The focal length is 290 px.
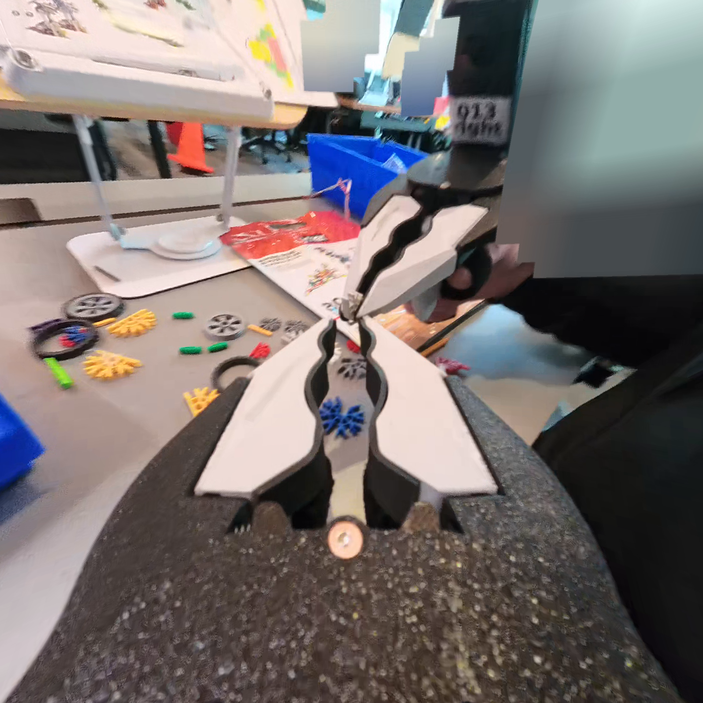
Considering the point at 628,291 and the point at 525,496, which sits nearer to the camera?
the point at 525,496

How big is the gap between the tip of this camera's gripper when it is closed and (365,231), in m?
0.067

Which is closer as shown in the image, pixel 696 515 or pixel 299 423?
pixel 299 423

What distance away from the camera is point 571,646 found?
4.0cm

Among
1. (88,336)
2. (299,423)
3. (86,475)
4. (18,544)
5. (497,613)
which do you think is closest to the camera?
(497,613)

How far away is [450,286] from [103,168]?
1.468 metres

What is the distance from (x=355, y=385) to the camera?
0.270 meters

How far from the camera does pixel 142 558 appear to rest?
0.172ft

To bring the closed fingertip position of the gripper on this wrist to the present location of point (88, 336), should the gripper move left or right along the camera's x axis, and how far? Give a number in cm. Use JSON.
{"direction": "left", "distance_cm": 22.5}

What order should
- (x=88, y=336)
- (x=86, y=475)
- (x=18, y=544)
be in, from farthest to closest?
(x=88, y=336) > (x=86, y=475) > (x=18, y=544)

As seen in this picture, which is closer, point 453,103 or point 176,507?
point 176,507

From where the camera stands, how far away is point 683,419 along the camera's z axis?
0.626 ft

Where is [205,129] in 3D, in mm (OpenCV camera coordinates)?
(-2175, -3319, 4408)

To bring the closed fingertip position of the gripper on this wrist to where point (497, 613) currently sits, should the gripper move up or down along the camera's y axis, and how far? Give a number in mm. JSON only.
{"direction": "down", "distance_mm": 54}

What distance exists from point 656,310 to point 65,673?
40.1 cm

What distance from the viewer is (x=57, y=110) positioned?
0.233 meters

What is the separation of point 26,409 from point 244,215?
16.51 inches

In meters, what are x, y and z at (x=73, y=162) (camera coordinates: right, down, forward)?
(-0.991, -0.676, 1.051)

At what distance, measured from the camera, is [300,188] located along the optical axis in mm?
676

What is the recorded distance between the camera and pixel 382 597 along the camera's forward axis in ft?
0.146

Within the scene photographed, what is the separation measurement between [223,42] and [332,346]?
0.377 metres

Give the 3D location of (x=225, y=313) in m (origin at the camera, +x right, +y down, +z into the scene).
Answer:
(-0.131, -0.040, 0.306)

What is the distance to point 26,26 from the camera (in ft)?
0.693

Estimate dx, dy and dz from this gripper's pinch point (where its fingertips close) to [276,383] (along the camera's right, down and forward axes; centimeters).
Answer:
(-2.4, 2.6, -5.9)

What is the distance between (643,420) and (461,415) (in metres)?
0.225

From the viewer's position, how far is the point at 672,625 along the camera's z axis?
0.458 feet

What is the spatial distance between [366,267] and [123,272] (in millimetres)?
323
